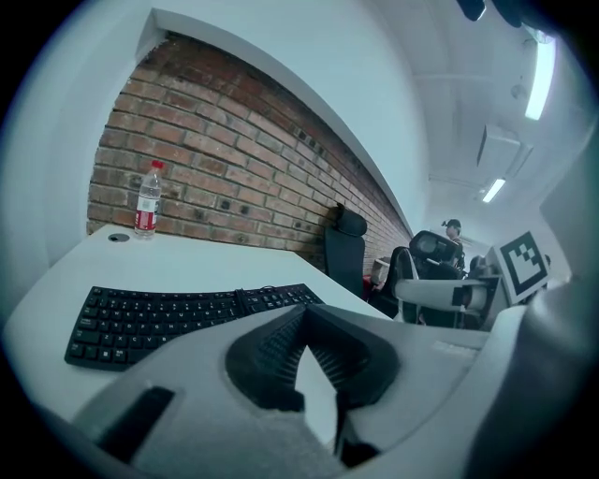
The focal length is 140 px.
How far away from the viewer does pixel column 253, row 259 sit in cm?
around 48.5 centimeters
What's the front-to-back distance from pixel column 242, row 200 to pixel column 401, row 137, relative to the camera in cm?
around 41.2 centimeters
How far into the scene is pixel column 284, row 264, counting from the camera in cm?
around 55.2 centimeters
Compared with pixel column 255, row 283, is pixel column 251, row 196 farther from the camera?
yes
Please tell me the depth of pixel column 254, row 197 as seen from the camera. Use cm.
around 54.6 centimeters
